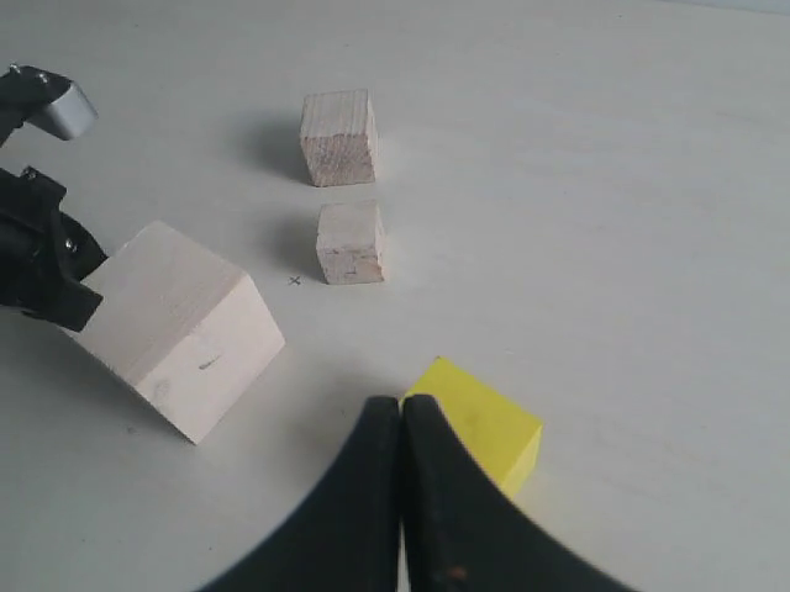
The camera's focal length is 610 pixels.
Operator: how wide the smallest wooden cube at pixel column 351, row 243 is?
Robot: 4.3 centimetres
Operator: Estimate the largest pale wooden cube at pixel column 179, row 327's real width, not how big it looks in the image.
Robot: 10.9 centimetres
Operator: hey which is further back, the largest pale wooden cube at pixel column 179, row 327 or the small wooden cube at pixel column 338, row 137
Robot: The small wooden cube
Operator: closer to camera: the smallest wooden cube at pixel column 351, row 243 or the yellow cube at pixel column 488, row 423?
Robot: The yellow cube
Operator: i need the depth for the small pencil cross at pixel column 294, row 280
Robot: 42.3 centimetres
